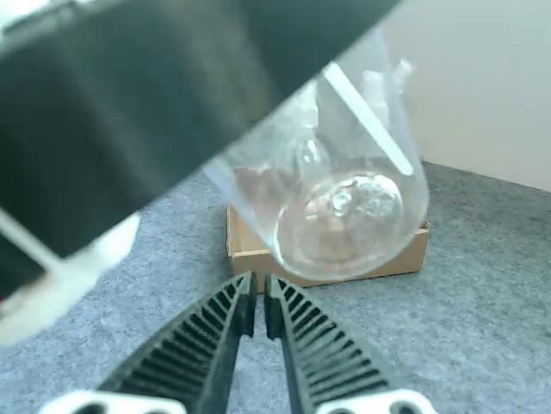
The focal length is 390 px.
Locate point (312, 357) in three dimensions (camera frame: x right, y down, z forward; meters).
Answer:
(0.006, 0.034, 0.088)

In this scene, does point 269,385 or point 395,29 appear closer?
point 269,385

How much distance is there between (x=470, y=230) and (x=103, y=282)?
12.97 inches

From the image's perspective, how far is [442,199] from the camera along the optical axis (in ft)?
1.345

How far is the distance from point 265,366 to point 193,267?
0.124 metres

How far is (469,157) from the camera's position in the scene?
1.482 ft

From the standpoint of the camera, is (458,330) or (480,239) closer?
(458,330)

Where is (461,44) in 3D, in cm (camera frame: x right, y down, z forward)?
(18.4, -17.1, 40.9)

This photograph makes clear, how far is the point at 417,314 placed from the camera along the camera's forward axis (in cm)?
27.9

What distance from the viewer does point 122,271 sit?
342 millimetres

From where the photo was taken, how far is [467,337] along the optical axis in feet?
0.848

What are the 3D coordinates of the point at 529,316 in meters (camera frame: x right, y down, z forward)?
(0.170, 0.075, 0.270)

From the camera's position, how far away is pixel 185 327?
98mm

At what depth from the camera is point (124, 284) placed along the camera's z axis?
1.072 ft

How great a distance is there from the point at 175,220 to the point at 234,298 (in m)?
0.315

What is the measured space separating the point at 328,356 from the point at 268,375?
172 millimetres

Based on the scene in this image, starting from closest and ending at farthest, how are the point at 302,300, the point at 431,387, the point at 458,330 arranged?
the point at 302,300 → the point at 431,387 → the point at 458,330

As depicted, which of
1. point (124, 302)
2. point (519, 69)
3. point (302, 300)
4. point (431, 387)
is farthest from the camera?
point (519, 69)

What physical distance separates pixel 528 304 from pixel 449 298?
0.053 metres

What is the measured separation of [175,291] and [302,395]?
0.842 feet

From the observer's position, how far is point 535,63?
371 millimetres

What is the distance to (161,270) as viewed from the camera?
340mm

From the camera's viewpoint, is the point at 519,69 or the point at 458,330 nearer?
the point at 458,330
